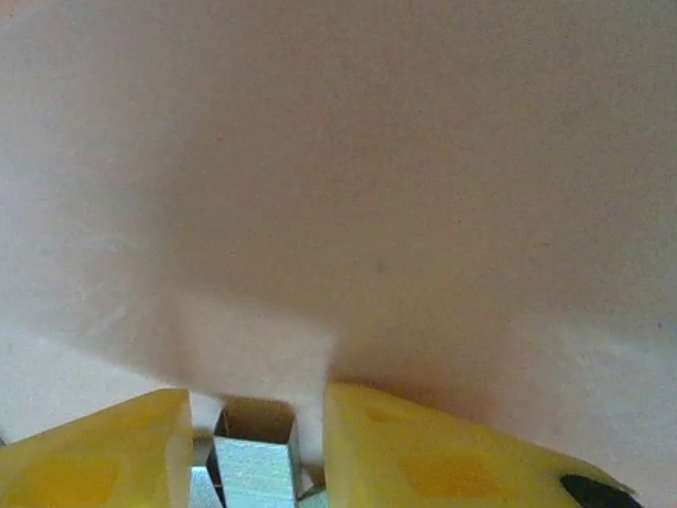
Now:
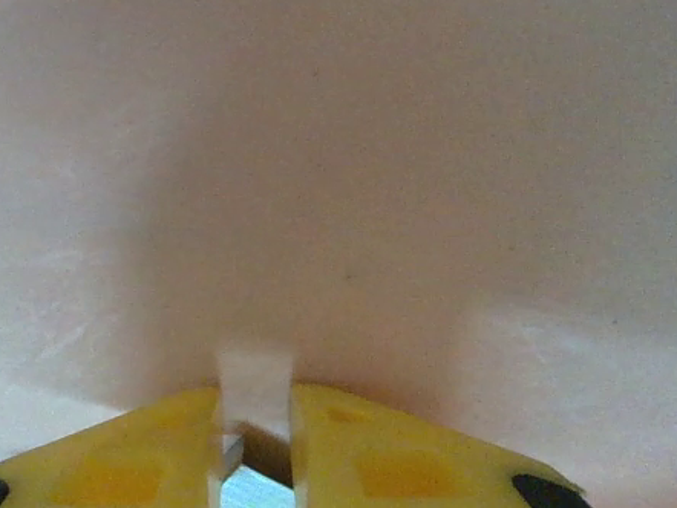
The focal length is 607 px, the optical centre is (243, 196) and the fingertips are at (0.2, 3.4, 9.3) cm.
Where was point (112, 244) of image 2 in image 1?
[147, 229]
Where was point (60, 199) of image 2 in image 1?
[104, 184]
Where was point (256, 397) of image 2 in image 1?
[290, 382]
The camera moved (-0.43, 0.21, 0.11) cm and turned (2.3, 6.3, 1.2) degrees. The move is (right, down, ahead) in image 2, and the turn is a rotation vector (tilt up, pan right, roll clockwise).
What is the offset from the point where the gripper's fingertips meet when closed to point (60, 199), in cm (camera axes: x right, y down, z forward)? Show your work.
Same point in image 1: (104, 184)
Lens distortion: small
Without the rotation = (104, 184) rotated by (-2.3, -6.3, -1.2) degrees = (32, 212)
Parallax in x = 32 - 60 = -28 px
Pixels from centre = 32 - 243 = -211 px
Depth = (focal length * move right - pixels from centre * move ahead) / parallax = (607 * (-0.43) - (-211) * 0.11) / (-28) = (-261.01 - (-23.21)) / (-28) = -237.8 / (-28) = 8.5 cm
Right of the camera = (x - centre x) * depth / focal length = (60 - 243) * 8.5 / 607 = -2.6 cm
Down from the camera = (y - centre y) * depth / focal length = (199 - 196) * 8.5 / 607 = 0.0 cm
Offset = (right, down, depth) - fingertips = (-2.6, 0.0, 8.5) - (0.2, 3.4, 9.3) = (-2.8, -3.4, -0.8) cm
Between the fingers? no
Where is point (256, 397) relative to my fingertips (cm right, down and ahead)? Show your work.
Same point in image 1: (290, 382)
Lens distortion: small
Without the rotation = (290, 382) rotated by (-2.3, -6.3, -1.2) degrees = (228, 408)
Parallax in x = 228 - 256 = -28 px
Pixels from centre = 228 - 243 = -15 px
Depth = (focal length * move right - pixels from centre * move ahead) / parallax = (607 * (-0.43) - (-15) * 0.11) / (-28) = (-261.01 - (-1.65)) / (-28) = -259.36 / (-28) = 9.3 cm
Right of the camera = (x - centre x) * depth / focal length = (256 - 243) * 9.3 / 607 = 0.2 cm
Down from the camera = (y - centre y) * depth / focal length = (397 - 196) * 9.3 / 607 = 3.1 cm
Offset = (right, down, depth) - fingertips = (0.2, 3.1, 9.3) - (0.2, 3.4, 9.3) = (0.0, -0.3, 0.0) cm
Between the fingers? yes
